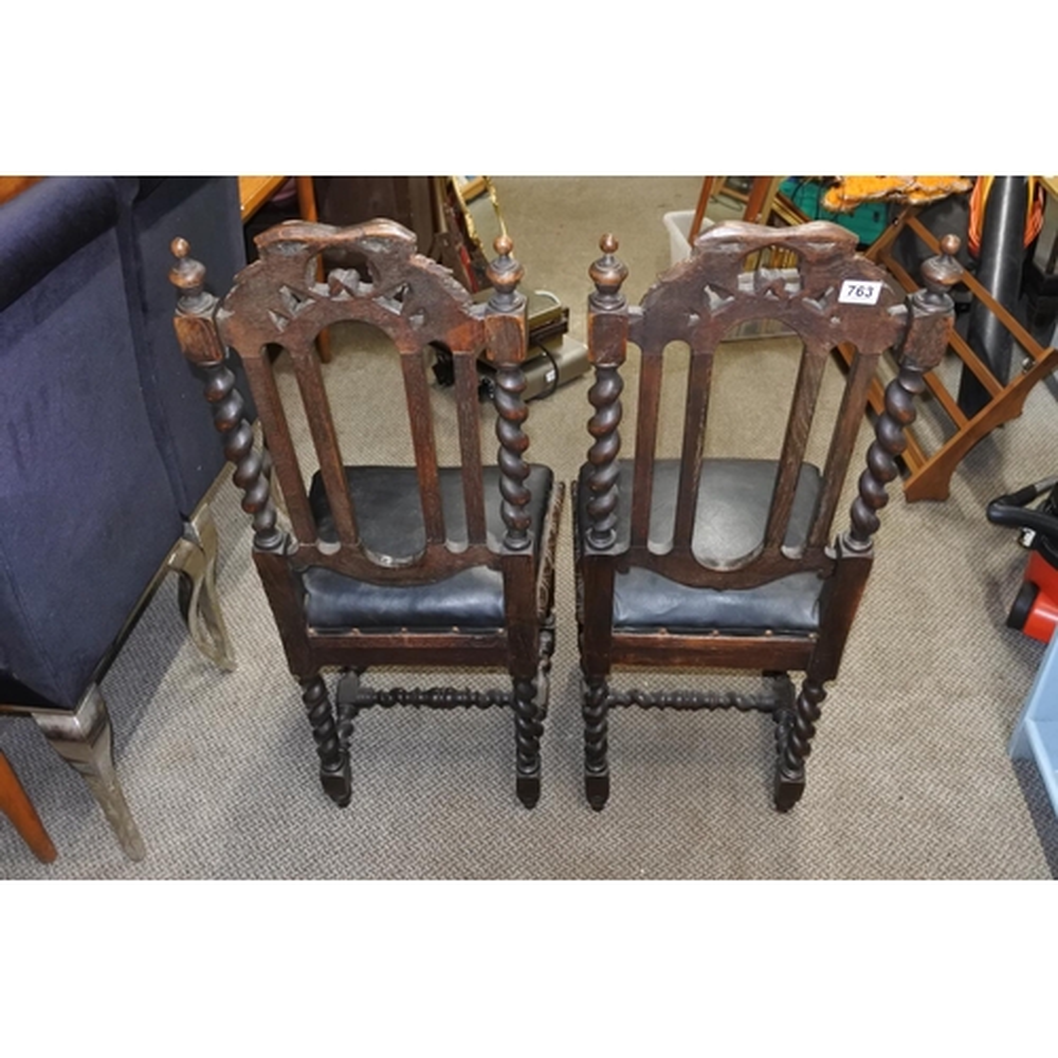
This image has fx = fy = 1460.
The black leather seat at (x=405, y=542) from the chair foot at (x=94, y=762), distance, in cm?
65.4 cm
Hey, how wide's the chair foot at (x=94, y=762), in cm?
6.7 cm
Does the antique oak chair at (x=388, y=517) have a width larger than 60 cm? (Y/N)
N
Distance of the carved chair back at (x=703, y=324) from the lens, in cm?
199.4 cm
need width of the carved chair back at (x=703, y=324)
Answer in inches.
20.4 in
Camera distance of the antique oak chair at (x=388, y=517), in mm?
2492 mm
